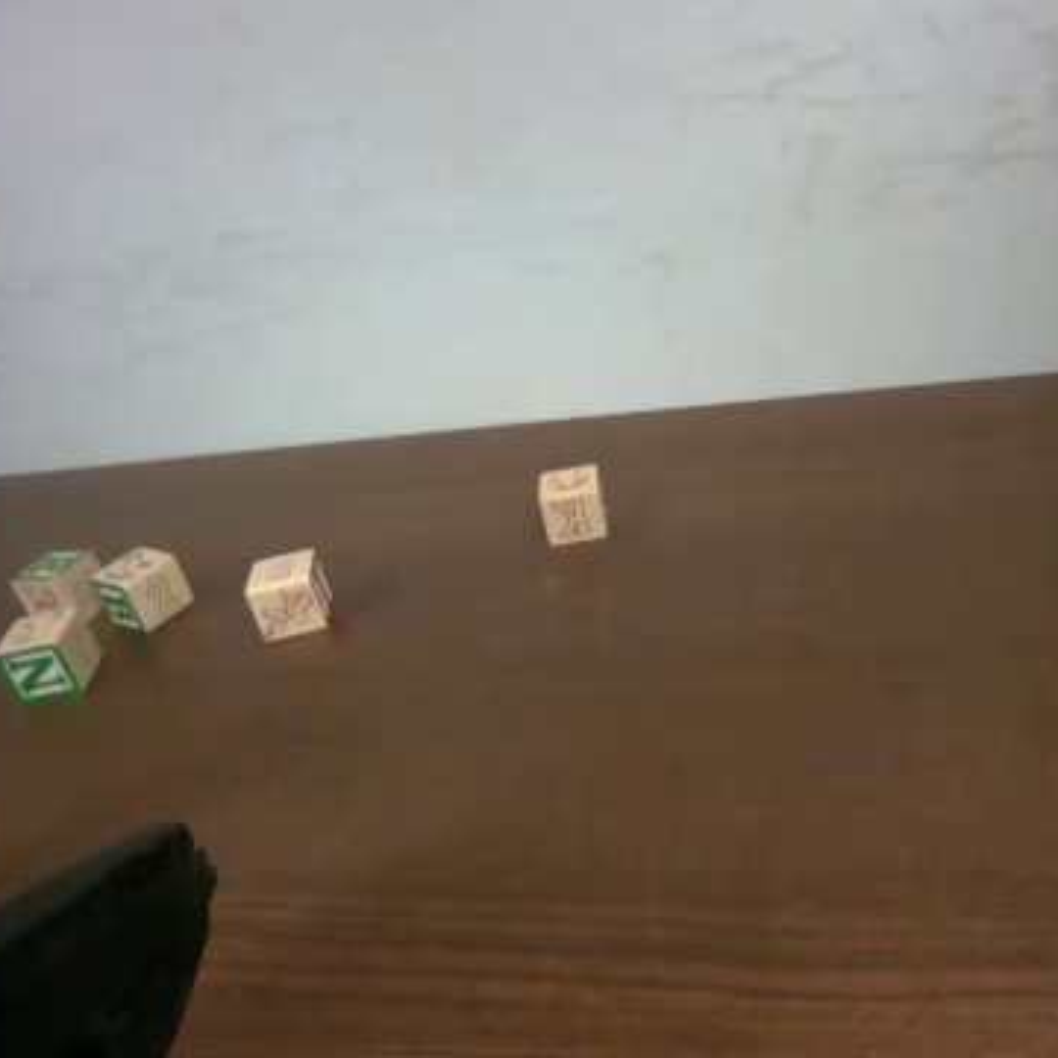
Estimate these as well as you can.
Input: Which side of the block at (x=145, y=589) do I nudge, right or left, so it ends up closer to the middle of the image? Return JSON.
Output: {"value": "left"}
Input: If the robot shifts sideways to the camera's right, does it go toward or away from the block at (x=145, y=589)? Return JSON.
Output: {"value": "away from"}
